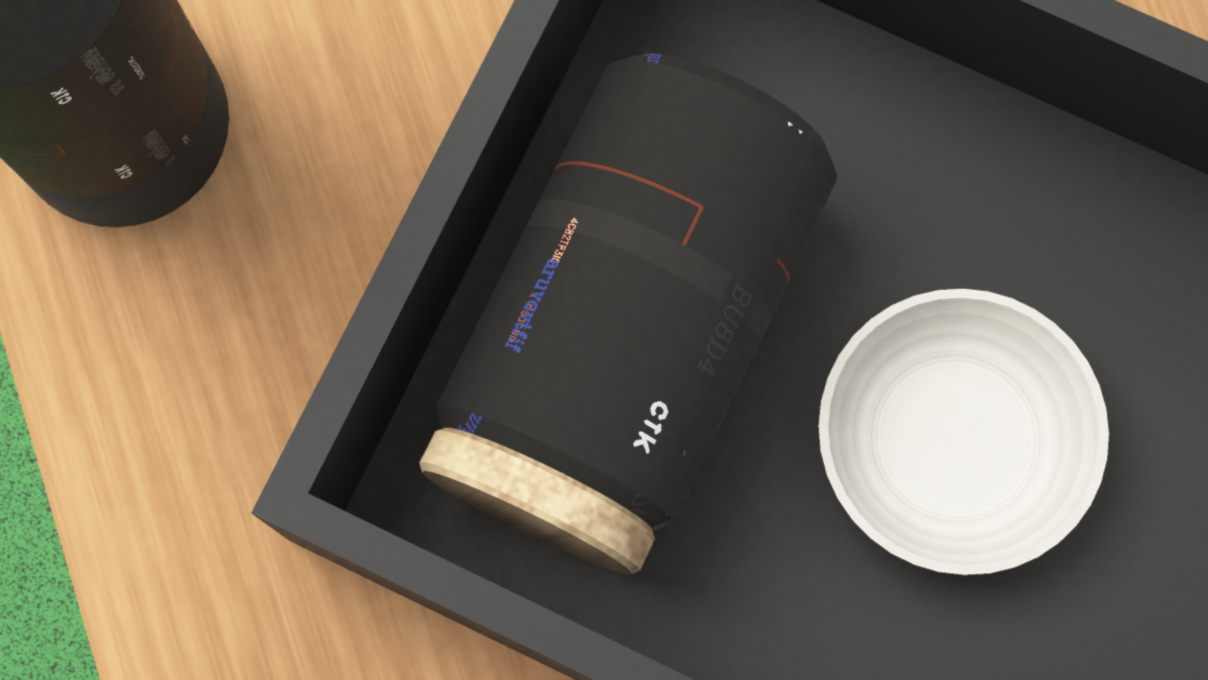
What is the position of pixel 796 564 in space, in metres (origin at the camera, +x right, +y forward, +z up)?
(0.063, 0.710, -0.074)

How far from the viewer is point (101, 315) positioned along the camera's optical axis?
0.733 metres

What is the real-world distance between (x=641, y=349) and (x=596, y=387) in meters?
0.018

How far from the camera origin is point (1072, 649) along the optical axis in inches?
27.70

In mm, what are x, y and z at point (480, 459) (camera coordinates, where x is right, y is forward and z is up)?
(-37, 642, -36)

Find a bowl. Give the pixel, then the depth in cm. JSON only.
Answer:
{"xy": [964, 432], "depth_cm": 71.5}

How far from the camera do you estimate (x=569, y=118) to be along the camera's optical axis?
2.436 feet

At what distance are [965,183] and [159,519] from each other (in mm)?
296

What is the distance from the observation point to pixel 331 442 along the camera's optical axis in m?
0.647

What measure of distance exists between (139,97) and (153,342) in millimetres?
114

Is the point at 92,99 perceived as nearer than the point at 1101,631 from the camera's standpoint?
Yes

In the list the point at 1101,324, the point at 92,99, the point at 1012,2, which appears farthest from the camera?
the point at 1101,324

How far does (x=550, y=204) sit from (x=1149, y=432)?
0.217 metres

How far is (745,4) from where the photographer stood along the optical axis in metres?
0.750

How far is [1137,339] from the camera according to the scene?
0.724 metres

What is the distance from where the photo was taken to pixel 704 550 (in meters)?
0.712

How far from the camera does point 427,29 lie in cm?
75.3

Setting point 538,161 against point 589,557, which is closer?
point 589,557
